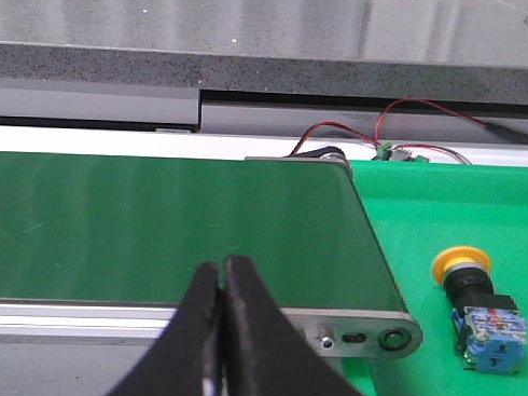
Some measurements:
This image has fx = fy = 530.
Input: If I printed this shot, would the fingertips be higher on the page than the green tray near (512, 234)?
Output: No.
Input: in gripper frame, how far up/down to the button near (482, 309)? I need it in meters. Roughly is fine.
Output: It's 0.12 m down in the gripper's frame.
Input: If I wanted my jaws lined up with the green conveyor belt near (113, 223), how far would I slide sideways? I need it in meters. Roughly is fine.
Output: Estimate: 0.07 m left.
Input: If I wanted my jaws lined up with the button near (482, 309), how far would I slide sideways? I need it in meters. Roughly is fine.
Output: Estimate: 0.15 m right.
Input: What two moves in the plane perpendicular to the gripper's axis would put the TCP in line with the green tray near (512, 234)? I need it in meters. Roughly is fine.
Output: It's 0.23 m right and 0.14 m down.
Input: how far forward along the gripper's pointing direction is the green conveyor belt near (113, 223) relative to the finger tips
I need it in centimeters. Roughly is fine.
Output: Around 18 cm to go.
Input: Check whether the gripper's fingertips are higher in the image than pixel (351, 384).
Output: Yes.
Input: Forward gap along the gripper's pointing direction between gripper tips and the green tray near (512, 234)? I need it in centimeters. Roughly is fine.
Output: 29 cm along the approach axis.
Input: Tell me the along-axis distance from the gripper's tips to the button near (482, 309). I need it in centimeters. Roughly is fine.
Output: 17 cm.
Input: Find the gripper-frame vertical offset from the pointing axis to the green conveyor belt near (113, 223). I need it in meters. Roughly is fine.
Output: Move 0.08 m down.
